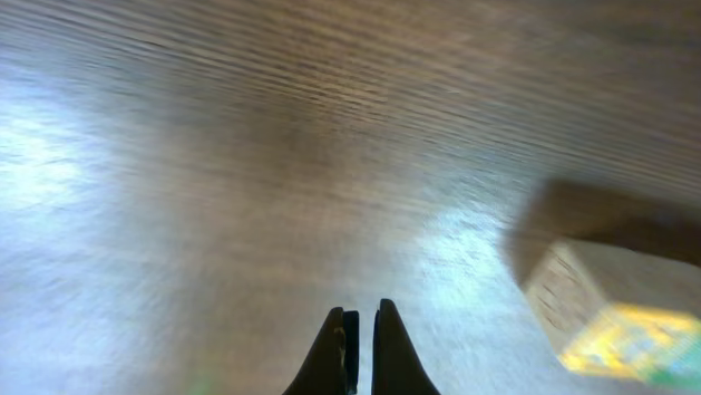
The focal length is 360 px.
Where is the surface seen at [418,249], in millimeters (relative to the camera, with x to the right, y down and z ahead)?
(22, 17, 118)

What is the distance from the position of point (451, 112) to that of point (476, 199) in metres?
0.029

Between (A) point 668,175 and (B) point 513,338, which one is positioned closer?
(A) point 668,175

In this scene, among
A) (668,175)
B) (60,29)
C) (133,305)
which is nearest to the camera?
(60,29)

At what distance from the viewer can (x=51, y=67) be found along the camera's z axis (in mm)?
83

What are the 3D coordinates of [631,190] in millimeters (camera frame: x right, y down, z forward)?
(84, -2, 107)

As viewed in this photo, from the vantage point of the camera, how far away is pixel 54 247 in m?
0.113

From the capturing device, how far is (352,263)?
121 millimetres

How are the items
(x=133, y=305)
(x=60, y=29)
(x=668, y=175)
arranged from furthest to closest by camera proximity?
(x=133, y=305), (x=668, y=175), (x=60, y=29)

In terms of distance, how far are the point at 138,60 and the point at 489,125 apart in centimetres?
8.7

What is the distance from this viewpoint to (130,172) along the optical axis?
0.099 metres

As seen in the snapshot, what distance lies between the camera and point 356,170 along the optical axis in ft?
0.330

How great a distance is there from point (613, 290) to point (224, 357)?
141 mm

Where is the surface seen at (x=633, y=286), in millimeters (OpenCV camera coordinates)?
(81, 25, 102)

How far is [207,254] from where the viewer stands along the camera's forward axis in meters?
0.117

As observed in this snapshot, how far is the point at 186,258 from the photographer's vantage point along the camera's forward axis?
0.385 feet

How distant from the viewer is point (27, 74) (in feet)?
0.274

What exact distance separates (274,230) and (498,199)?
68 millimetres

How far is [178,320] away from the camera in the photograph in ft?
0.443

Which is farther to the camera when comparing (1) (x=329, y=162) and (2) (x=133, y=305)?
(2) (x=133, y=305)

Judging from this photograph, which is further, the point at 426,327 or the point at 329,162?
the point at 426,327

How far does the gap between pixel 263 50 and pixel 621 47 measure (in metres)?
0.084

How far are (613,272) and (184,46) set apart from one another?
5.15 inches
